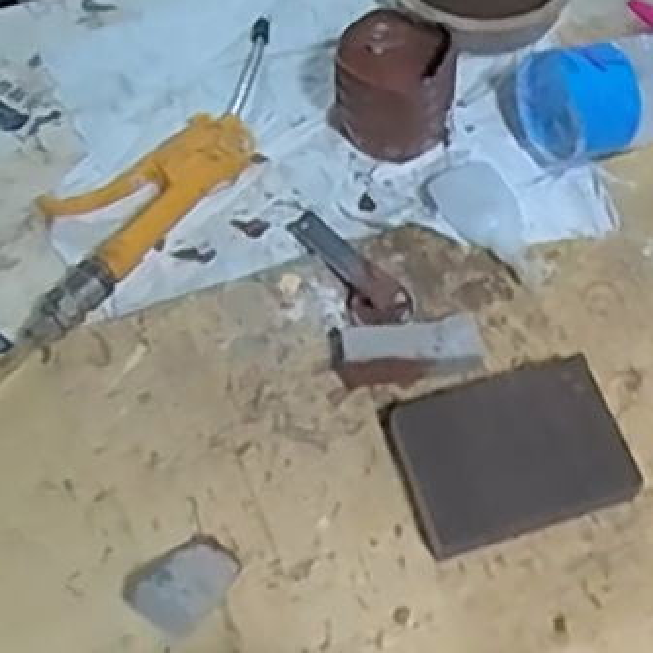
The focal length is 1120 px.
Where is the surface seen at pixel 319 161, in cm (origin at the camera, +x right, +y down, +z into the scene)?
(-0.4, -9.8, 65.3)

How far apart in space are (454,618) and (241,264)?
0.229m

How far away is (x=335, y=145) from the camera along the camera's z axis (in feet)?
2.161

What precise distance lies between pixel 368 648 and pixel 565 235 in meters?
0.243

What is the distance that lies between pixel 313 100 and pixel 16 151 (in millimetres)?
184

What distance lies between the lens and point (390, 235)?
0.613 m

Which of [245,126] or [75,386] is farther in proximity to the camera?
[245,126]

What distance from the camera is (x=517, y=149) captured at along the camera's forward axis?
66.7 centimetres

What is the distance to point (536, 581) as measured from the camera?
1.701 ft

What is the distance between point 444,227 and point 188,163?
0.493 feet

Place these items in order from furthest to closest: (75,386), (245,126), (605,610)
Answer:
(245,126), (75,386), (605,610)

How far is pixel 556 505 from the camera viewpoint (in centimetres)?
52.1

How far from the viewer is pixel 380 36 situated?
636 millimetres

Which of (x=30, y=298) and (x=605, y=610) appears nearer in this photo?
(x=605, y=610)

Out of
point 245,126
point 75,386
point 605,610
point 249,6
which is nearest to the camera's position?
point 605,610

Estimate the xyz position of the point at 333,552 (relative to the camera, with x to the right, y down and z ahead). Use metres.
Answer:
(0.003, 0.103, 0.528)

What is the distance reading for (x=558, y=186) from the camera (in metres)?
0.623

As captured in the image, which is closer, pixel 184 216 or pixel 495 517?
pixel 495 517

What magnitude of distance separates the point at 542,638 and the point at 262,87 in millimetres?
369

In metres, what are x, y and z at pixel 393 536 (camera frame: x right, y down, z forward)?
(0.031, 0.096, 0.529)

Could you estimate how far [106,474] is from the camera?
551mm

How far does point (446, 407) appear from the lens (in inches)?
21.73
